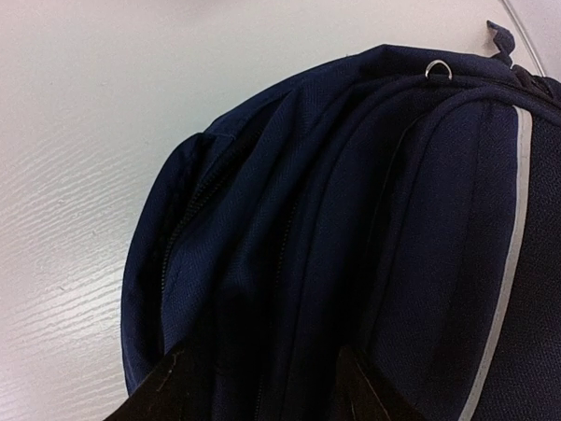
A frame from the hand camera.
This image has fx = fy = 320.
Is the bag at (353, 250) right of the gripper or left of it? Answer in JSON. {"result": "right"}
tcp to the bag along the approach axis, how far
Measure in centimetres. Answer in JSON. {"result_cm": 5.1}
